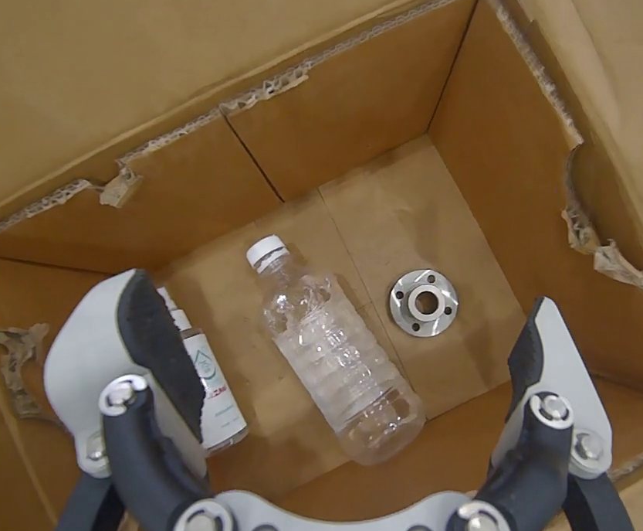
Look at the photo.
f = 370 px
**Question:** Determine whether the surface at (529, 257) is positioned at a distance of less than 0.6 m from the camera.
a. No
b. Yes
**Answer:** b

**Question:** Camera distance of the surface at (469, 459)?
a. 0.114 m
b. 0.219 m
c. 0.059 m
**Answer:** b

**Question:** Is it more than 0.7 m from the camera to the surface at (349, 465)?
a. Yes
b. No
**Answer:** b

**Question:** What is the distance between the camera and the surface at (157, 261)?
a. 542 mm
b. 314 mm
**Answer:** b

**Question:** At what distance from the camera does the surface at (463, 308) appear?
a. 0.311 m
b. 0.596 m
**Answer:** a

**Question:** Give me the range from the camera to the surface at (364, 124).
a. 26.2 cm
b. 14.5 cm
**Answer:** a

